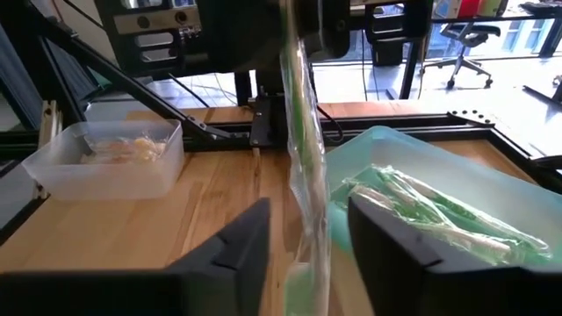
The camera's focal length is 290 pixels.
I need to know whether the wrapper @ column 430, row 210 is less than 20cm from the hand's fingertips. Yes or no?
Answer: No.
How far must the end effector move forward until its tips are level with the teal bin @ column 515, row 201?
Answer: 19.2cm.
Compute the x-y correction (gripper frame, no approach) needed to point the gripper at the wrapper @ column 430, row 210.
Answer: Right: 16.0cm / down: 12.1cm.
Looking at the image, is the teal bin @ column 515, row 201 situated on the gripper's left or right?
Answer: Right.
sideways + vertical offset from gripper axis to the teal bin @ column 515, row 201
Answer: Right: 25.3cm / down: 10.6cm.
